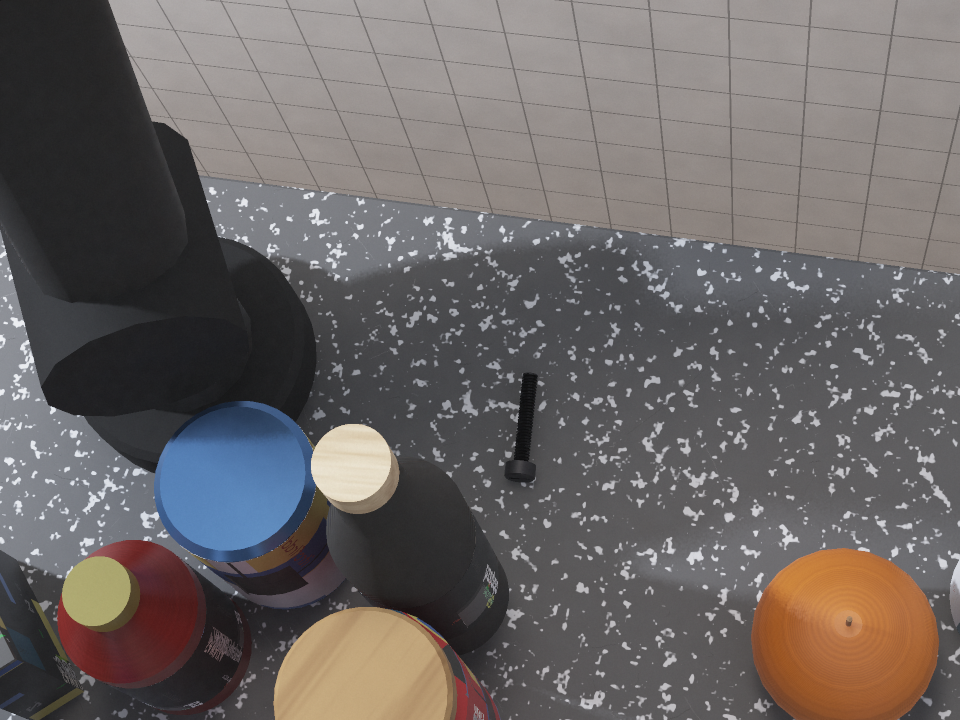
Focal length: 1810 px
the bolt at (x=520, y=461) or pixel (x=403, y=642) farther away - The bolt at (x=520, y=461)
camera range to the can at (x=248, y=503) - 79.2 cm
the bottle at (x=408, y=537)/pixel (x=561, y=449) farther from lens - Pixel (x=561, y=449)
deeper object, pixel (x=936, y=225) vs pixel (x=161, y=559) - Pixel (x=936, y=225)
pixel (x=935, y=482) range from camera - 86.4 cm
pixel (x=748, y=459) depth from viewpoint - 88.0 cm
